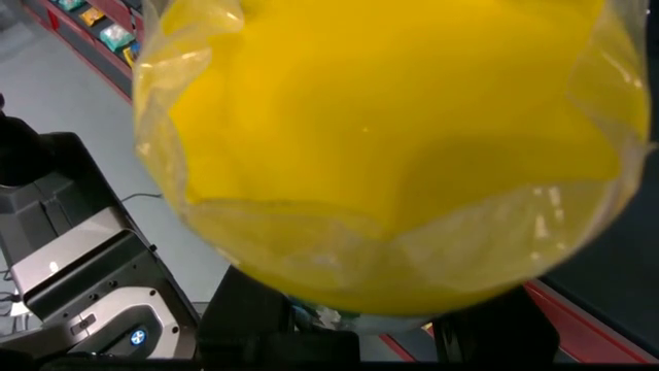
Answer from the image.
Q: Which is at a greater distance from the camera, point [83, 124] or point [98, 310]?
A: Point [83, 124]
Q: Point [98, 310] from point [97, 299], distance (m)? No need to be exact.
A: 0.02 meters
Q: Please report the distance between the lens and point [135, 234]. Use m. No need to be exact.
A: 0.48 meters
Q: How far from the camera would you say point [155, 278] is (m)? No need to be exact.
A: 0.45 meters
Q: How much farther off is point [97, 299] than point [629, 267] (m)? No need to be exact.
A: 0.18 meters
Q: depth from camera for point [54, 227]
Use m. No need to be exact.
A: 0.47 meters
